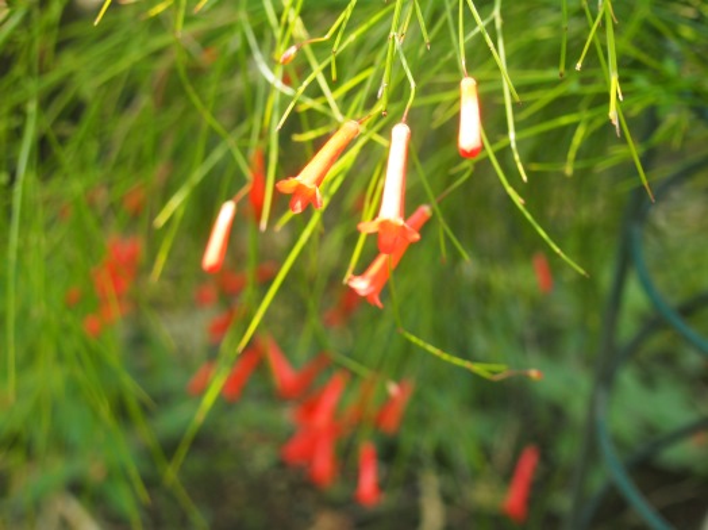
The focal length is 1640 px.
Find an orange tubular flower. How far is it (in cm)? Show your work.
Location: (393, 198)
Opposite edges: (388, 253), (401, 123)
Apparent size = sqrt((401 - 388)^2 + (253 - 123)^2) = 131 px
True size ≈ 2.6 cm
Depth = focal length * true size / apparent size = 1640 * 2.6 / 131 = 32.5 cm
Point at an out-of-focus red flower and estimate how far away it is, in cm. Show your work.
Location: (385, 262)
Opposite edges: (361, 295), (428, 207)
Apparent size = sqrt((428 - 361)^2 + (295 - 207)^2) = 111 px
True size ≈ 2.4 cm
Depth = focal length * true size / apparent size = 1640 * 2.4 / 111 = 35.5 cm
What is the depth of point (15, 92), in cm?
49.1
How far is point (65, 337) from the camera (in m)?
0.494
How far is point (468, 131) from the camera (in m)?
0.322
